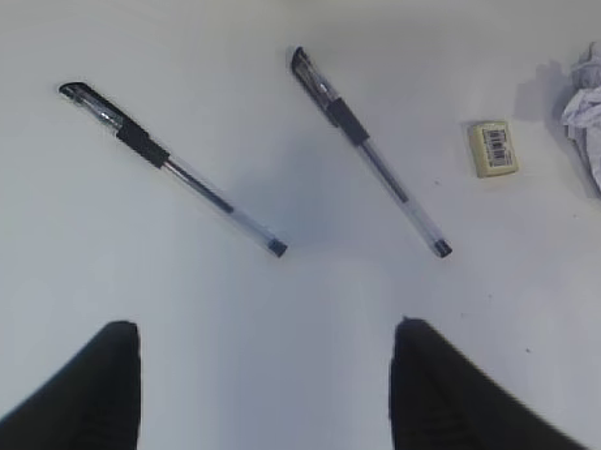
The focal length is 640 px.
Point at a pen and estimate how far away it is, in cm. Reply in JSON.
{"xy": [330, 102], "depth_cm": 37.8}
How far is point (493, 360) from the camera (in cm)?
37.6
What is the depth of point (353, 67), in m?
0.393
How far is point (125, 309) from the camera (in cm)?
33.6
